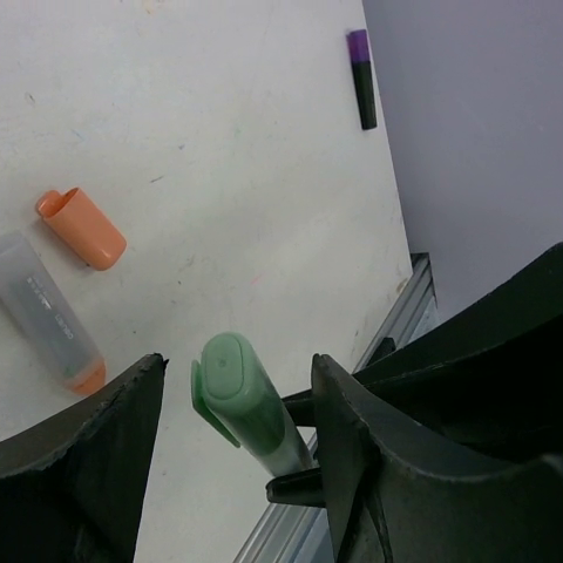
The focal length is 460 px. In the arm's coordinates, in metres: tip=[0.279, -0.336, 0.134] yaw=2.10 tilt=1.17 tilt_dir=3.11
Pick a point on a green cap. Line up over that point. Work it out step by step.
Green cap: pixel (233, 393)
Where the gripper would land: (60, 342)
Gap right in the picture ≈ -0.028 m, after correcting for the viewing angle (in raw pixels, the point is right of the landing spot)
Gap up in the picture ≈ -0.004 m
Picture right, in the arm's axes = (cos(yaw), sin(yaw)) = (cos(2.10), sin(2.10)) = (-0.505, 0.863)
Picture up, in the arm's axes = (-sin(yaw), cos(yaw)) = (-0.863, -0.505)
Move = gap right × picture right + gap up × picture up = -0.028 × (-0.505, 0.863) + (-0.004) × (-0.863, -0.505) = (0.018, -0.022) m
Goal = tip + move = (0.279, -0.336) + (0.018, -0.022) = (0.297, -0.358) m
Distance to move = √(0.018² + (-0.022)²) = 0.028 m
Lined up before moving (within 0.02 m)? 0.028 ≥ 0.02, so no
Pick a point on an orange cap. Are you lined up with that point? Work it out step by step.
Orange cap: pixel (72, 216)
Where the gripper would land: (60, 342)
Gap right in the picture ≈ 0.002 m
Gap up in the picture ≈ 0.060 m
Picture right, in the arm's axes = (cos(yaw), sin(yaw)) = (cos(2.10), sin(2.10)) = (-0.505, 0.863)
Picture up, in the arm's axes = (-sin(yaw), cos(yaw)) = (-0.863, -0.505)
Move = gap right × picture right + gap up × picture up = 0.002 × (-0.505, 0.863) + 0.060 × (-0.863, -0.505) = (-0.053, -0.029) m
Goal = tip + move = (0.279, -0.336) + (-0.053, -0.029) = (0.226, -0.365) m
Distance to move = √((-0.053)² + (-0.029)²) = 0.060 m
Lined up (within 0.02 m)? 0.060 ≥ 0.02, so no
